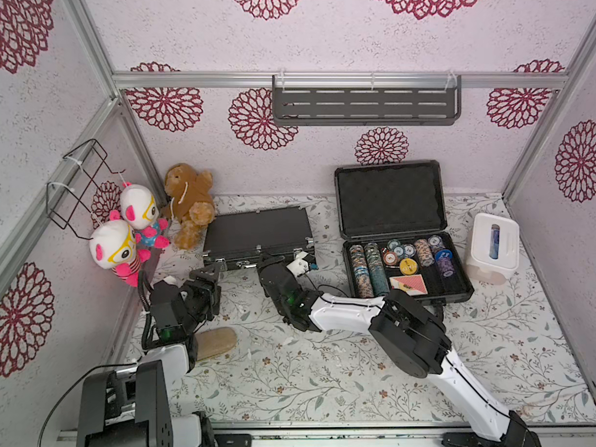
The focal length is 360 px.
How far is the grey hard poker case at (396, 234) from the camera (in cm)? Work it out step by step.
Edges: (341, 238), (450, 230)
True size ≈ 33.4 cm
Size in pixels = √((450 − 341)² + (238 − 230)²) = 109 px
Depth = focal length × true size ÷ size in pixels = 360 × 33.4 ÷ 109 = 110.3 cm
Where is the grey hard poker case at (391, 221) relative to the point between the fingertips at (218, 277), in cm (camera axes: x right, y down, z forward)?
46.8, -14.5, 18.4
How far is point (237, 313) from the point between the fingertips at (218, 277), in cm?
12.7
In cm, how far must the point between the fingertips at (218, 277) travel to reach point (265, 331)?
18.5
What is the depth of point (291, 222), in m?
1.101
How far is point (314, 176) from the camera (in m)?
1.223
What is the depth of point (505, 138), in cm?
111.5
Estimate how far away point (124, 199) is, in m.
0.972
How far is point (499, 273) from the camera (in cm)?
96.7
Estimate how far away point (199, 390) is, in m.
0.842
